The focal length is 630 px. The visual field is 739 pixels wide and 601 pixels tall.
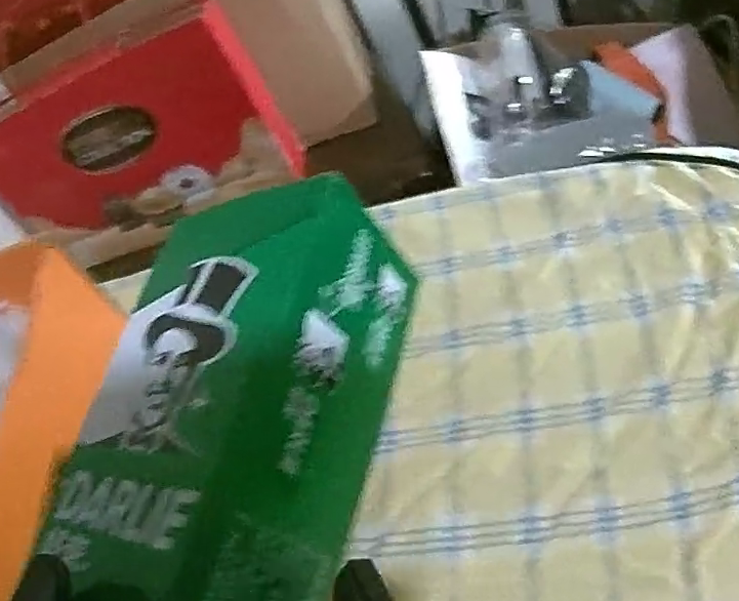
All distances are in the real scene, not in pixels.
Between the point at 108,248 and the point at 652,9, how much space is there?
0.779 meters

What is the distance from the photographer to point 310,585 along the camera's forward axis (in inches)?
4.63

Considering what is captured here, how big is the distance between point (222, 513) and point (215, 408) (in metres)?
0.021

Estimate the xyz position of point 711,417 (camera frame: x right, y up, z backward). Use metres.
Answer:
(0.139, -0.038, -0.221)

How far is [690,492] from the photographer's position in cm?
20.5

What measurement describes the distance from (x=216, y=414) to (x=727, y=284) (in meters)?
0.244

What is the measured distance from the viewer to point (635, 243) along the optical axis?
0.945 feet

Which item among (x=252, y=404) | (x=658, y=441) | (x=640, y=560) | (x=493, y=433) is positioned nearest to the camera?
(x=252, y=404)

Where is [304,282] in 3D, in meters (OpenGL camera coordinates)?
(-0.013, 0.004, -0.127)

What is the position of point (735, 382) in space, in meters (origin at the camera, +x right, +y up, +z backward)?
(0.153, -0.025, -0.227)

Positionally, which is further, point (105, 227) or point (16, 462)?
point (105, 227)

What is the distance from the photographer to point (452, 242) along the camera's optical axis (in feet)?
1.057

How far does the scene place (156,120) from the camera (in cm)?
60.7

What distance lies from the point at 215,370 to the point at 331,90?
64.6 centimetres

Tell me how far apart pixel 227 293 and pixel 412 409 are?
0.480 feet

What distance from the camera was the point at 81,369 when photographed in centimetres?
26.7

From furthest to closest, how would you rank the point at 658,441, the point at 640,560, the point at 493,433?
the point at 493,433
the point at 658,441
the point at 640,560

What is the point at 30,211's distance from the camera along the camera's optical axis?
0.666m

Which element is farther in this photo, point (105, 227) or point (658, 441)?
point (105, 227)

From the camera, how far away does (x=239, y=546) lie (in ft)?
0.341

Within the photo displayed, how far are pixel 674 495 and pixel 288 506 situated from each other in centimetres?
16.2

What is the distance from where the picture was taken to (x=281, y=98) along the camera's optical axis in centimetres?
70.5

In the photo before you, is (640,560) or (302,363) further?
(640,560)
